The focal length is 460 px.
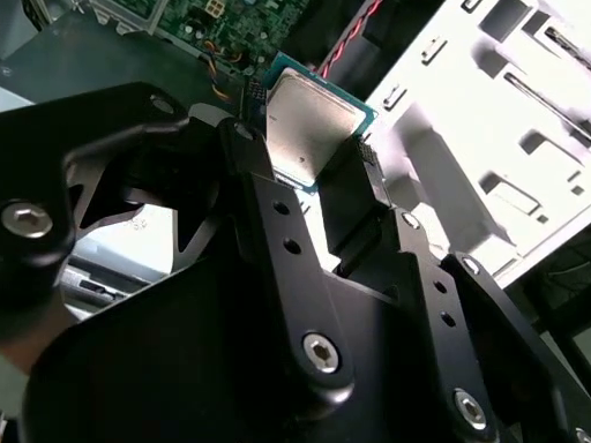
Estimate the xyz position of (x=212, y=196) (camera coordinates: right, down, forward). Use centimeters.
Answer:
(-2.0, -0.6, 10.9)

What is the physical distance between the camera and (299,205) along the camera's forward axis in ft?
0.325

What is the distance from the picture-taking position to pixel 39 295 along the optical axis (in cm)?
6.6

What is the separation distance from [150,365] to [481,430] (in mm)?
52

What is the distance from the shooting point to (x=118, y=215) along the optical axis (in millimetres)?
102

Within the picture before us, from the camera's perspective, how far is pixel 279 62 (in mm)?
141

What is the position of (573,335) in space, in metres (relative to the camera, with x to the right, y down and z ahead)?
(0.876, 0.359, 1.489)

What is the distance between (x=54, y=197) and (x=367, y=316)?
61 millimetres

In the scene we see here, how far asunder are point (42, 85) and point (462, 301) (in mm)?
197

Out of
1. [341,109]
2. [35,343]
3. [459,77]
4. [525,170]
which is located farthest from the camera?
[525,170]

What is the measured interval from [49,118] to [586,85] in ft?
1.321

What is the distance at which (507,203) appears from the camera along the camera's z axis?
0.423 metres

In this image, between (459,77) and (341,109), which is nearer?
(341,109)

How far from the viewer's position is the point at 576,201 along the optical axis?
44.9cm

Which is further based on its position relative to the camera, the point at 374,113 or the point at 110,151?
the point at 374,113

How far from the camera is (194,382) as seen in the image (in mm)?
63

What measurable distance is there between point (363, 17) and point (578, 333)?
1623mm

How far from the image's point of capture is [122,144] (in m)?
0.092

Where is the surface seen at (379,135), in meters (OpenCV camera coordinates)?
(0.035, -0.036, 0.192)

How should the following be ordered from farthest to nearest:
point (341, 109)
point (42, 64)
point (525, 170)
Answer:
point (525, 170) → point (42, 64) → point (341, 109)

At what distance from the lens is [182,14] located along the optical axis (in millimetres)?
302

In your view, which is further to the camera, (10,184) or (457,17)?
(457,17)

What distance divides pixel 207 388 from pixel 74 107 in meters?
0.062
